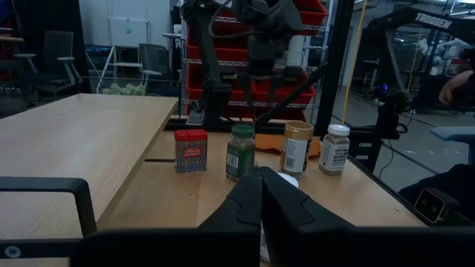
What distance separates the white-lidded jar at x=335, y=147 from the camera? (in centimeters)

52

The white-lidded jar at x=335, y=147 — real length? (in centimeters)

11

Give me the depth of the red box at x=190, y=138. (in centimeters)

48

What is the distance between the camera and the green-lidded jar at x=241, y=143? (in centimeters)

46

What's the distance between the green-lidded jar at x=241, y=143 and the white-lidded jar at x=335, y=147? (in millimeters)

216

